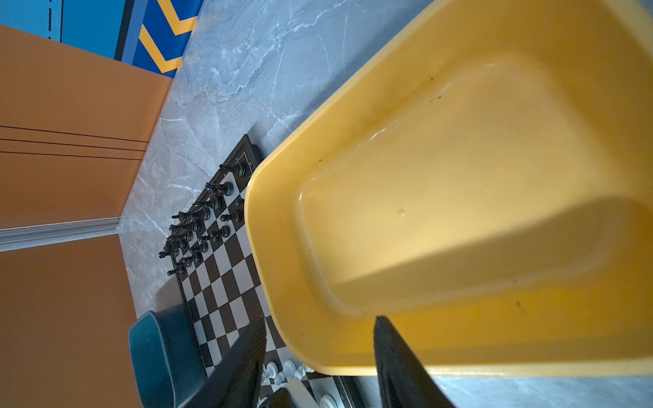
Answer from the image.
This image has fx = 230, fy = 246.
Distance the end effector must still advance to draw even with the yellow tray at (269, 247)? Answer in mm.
117 millimetres or so.
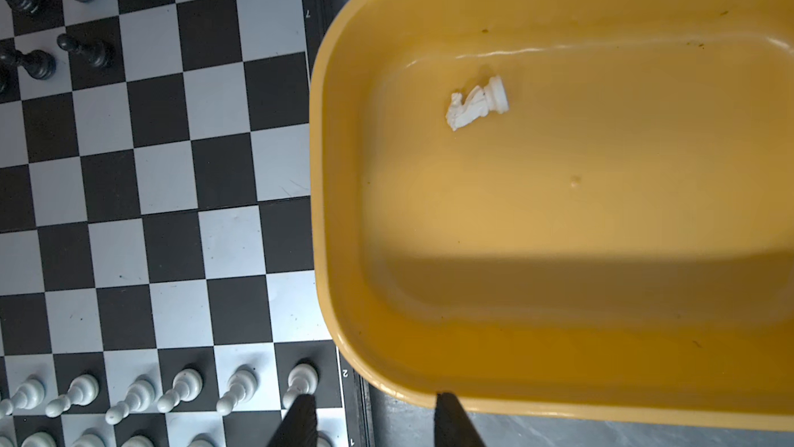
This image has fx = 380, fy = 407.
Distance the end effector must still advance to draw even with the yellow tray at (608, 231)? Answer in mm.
106 millimetres or so.
